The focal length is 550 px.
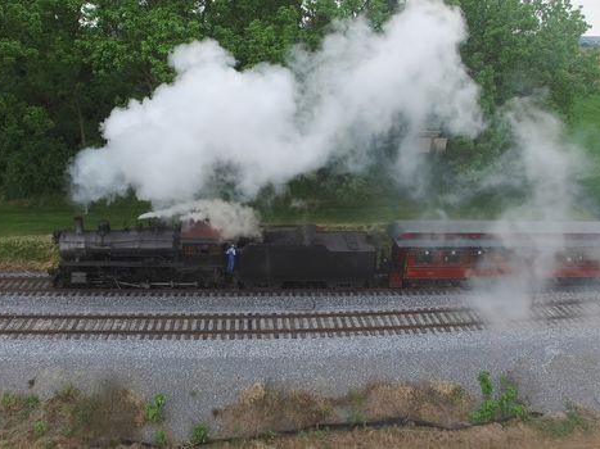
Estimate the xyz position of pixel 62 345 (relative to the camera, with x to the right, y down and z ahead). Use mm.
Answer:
(-5876, 3003, 13363)

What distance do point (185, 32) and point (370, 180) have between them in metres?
8.84

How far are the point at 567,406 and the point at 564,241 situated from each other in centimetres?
643

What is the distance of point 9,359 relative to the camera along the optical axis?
504 inches

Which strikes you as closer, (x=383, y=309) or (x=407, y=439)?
(x=407, y=439)

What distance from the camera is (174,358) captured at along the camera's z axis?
1301cm

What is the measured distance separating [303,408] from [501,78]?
1447 cm

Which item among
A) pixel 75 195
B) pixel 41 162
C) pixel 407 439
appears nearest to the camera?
pixel 407 439

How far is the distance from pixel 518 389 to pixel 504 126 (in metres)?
10.8

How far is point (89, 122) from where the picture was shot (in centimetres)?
2615

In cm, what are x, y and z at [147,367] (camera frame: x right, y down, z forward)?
(-357, 335, 1268)

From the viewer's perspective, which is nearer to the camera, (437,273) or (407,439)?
(407,439)

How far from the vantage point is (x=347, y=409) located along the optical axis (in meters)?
11.8

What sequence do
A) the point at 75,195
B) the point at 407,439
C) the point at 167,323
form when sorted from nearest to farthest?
1. the point at 407,439
2. the point at 167,323
3. the point at 75,195

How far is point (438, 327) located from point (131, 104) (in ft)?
36.5

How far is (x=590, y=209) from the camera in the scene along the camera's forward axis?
24.9 metres

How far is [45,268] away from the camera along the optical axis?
18.6 meters

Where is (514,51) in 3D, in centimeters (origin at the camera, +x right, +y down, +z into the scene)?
(747, -602, 1932)

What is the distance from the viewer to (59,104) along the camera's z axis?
2541cm

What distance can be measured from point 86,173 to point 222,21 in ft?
28.3

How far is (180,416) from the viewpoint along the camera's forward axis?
11337mm

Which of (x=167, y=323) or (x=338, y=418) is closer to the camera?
(x=338, y=418)

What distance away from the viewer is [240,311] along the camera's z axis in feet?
51.1
